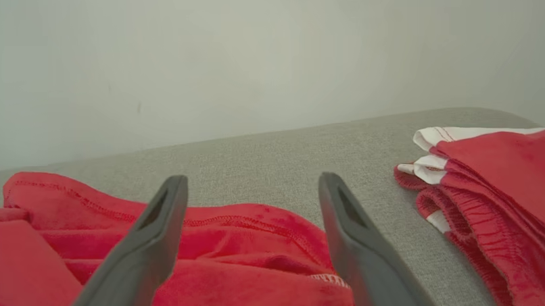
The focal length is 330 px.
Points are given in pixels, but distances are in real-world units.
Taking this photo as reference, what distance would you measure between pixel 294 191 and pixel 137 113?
358 mm

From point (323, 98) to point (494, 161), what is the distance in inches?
14.22

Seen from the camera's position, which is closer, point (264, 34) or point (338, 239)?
point (338, 239)

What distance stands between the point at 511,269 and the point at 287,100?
0.419 m

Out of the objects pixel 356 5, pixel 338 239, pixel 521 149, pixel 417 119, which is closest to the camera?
pixel 338 239

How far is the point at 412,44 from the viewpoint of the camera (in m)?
0.521

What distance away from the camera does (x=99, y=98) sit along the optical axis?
503 millimetres

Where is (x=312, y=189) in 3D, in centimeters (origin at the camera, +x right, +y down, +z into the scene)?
(3.2, 2.9, 26.3)

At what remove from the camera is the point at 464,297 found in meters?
0.169

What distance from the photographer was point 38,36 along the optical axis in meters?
0.457

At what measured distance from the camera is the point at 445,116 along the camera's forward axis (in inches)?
16.05

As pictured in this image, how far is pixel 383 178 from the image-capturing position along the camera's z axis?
0.271 meters

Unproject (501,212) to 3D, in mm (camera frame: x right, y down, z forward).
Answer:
(121, 31, 173)

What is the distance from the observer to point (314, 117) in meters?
0.554

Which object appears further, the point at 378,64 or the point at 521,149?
the point at 378,64

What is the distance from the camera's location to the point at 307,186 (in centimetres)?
26.7

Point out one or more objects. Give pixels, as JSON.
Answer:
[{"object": "garment", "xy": [237, 286]}]

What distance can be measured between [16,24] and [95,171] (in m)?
0.289
